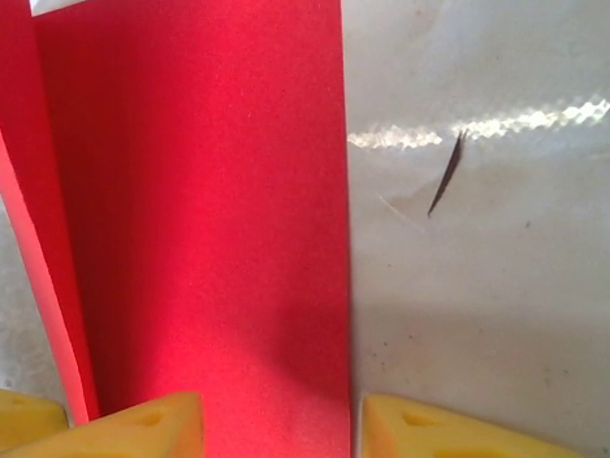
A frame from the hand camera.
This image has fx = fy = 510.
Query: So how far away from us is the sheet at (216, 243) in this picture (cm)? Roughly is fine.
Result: 10 centimeters
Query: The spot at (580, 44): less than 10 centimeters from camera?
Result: yes
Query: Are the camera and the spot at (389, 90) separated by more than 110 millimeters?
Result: no
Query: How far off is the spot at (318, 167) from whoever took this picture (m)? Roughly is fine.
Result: 0.09 meters
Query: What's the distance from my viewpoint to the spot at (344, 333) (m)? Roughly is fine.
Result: 0.09 meters
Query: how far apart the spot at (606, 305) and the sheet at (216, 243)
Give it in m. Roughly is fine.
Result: 0.07 meters
